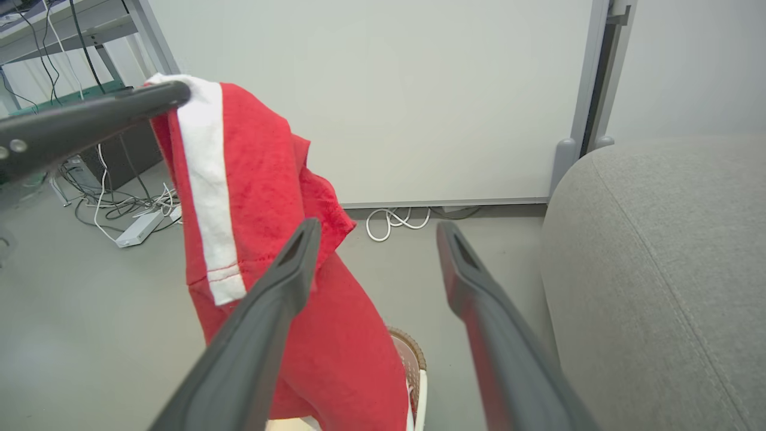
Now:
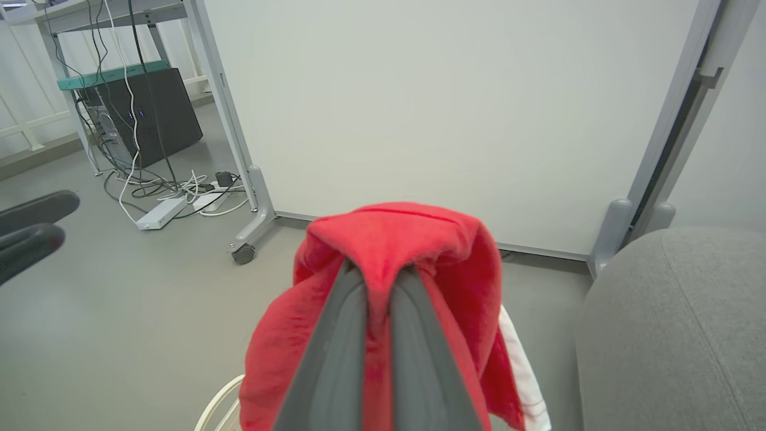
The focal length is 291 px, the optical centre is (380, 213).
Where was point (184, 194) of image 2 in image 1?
[159, 208]
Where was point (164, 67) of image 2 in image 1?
[119, 86]
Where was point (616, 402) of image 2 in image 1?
[570, 295]
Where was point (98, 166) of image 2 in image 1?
[65, 196]
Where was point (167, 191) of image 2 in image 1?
[142, 208]
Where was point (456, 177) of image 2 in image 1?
[418, 143]
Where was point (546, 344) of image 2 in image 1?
[519, 279]
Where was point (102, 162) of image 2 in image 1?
[69, 191]
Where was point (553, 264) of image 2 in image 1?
[520, 213]
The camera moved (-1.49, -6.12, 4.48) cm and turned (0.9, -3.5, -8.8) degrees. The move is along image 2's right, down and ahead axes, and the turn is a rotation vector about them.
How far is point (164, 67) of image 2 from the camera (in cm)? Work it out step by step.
Same point in image 1: (119, 86)
Lens distortion: too large to triangulate
Depth ≈ 173.3 cm
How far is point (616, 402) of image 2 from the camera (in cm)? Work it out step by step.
Same point in image 1: (570, 295)
Lens distortion: too large to triangulate
Depth ≈ 30.6 cm
